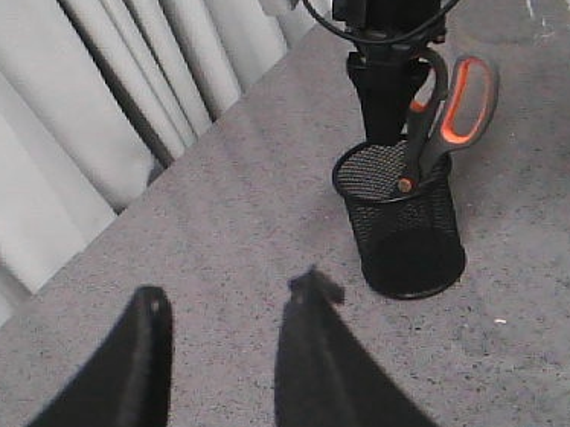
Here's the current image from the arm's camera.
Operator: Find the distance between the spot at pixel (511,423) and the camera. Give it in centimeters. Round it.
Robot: Looks like 50 centimeters.
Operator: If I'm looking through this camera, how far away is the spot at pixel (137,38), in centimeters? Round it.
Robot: Roughly 85 centimeters.
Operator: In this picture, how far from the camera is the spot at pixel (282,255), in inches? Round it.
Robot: I'd estimate 28 inches.
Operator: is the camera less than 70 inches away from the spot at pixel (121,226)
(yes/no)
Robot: Yes
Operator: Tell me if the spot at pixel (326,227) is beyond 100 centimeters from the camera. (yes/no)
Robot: No
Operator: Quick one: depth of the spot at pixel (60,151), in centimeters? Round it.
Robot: Close to 78 centimeters.
